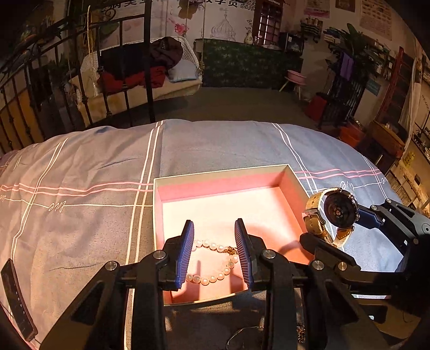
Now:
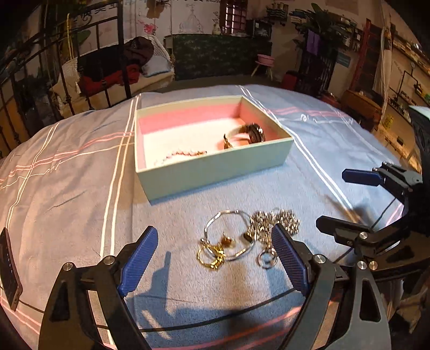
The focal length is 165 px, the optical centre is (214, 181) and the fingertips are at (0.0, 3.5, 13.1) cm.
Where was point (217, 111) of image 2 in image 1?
[253, 180]
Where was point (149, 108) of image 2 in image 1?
[170, 177]
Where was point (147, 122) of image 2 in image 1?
[168, 189]
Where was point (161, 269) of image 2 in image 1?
out of view
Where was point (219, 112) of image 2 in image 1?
[256, 182]
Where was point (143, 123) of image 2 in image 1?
[163, 190]
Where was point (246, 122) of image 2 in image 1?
[287, 198]
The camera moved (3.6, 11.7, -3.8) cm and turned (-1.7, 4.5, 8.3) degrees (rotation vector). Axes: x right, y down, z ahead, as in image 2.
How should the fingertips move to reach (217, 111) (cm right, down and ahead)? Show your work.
In image 1: (253, 180)
Lens distortion: too large to triangulate
Depth by eye ≈ 29.3 cm
Right of the camera ≈ 0.4 cm
Down from the camera ≈ -13.3 cm
From the fingertips = (right, down, depth) - fingertips = (0.4, -13.3, 29.3) - (0.0, 3.5, 13.1) = (0.4, -16.8, 16.2) cm
Would closing now pinch that exact spot? no
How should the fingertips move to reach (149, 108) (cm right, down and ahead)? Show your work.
In image 1: (170, 177)
Lens distortion: too large to triangulate
Depth by eye ≈ 23.8 cm
Right of the camera ≈ -10.9 cm
Down from the camera ≈ -11.9 cm
From the fingertips = (right, down, depth) - fingertips = (-10.9, -11.9, 23.8) - (0.0, 3.5, 13.1) = (-10.9, -15.4, 10.7) cm
Would closing now pinch that exact spot? no
